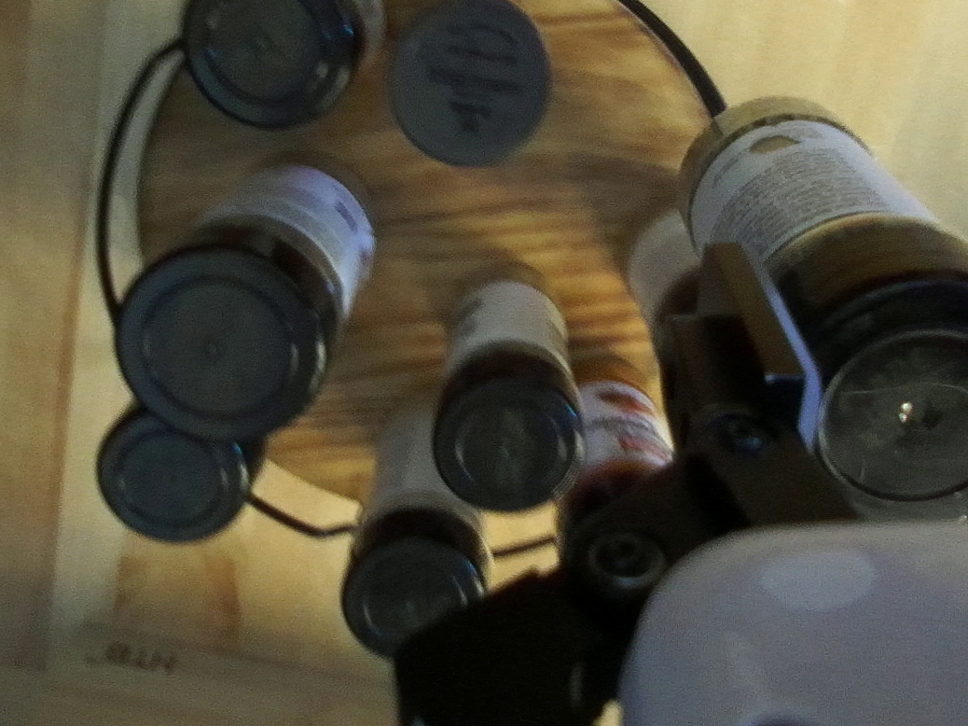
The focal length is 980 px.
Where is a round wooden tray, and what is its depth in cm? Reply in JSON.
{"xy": [552, 209], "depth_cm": 37.2}
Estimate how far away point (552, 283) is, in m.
0.379
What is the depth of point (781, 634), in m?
0.073
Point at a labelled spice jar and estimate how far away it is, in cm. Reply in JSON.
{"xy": [236, 307], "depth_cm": 24.7}
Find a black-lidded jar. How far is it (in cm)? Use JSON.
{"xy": [416, 573], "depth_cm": 29.0}
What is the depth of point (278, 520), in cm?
43.0
